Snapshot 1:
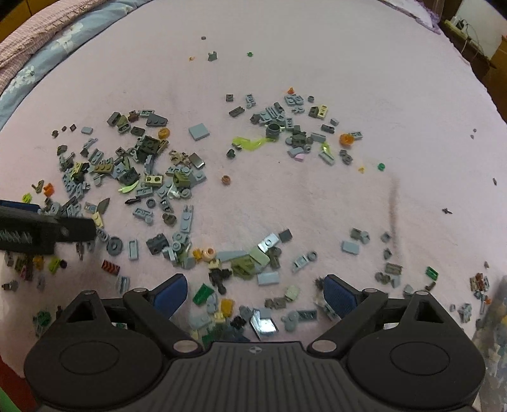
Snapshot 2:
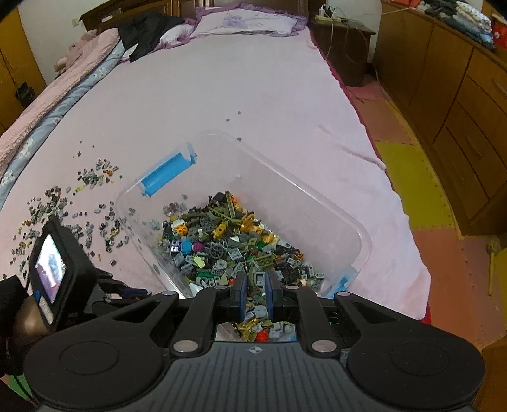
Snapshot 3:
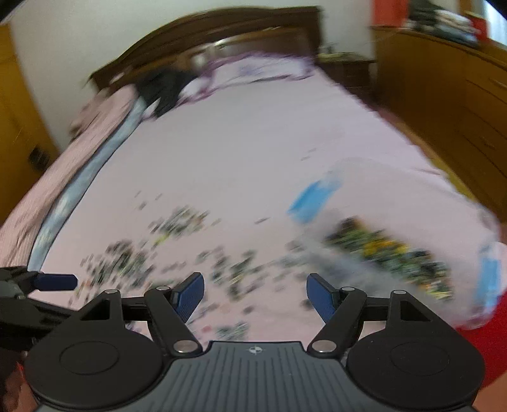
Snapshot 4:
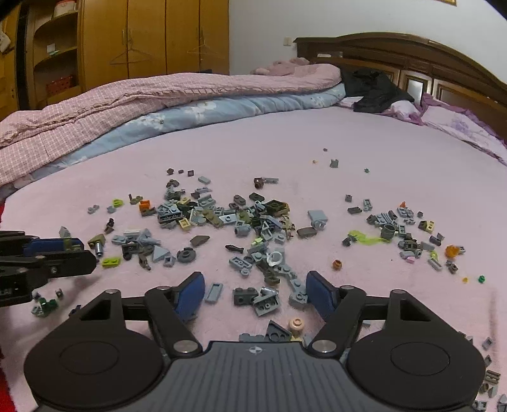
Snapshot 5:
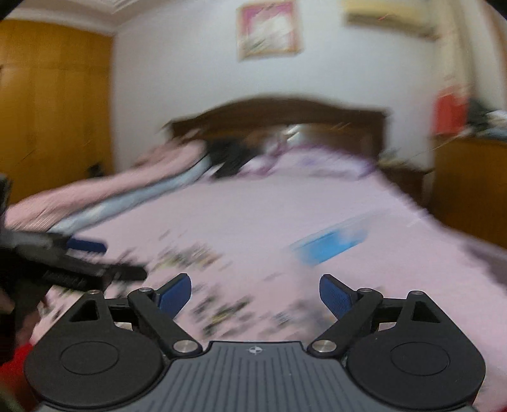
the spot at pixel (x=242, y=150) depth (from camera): 173.3 centimeters.
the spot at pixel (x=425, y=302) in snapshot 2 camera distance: 31.3 centimeters.
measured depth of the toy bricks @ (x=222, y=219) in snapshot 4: 21.4 centimeters.
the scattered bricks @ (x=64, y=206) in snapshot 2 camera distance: 44.7 centimeters.
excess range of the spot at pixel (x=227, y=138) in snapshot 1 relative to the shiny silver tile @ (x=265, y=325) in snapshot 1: 5.8 centimeters.
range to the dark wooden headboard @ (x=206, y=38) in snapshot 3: 143.9 centimeters.
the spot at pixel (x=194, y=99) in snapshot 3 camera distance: 132.7 centimeters.
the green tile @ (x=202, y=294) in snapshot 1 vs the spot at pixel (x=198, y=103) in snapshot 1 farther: The spot at pixel (x=198, y=103) in snapshot 1.
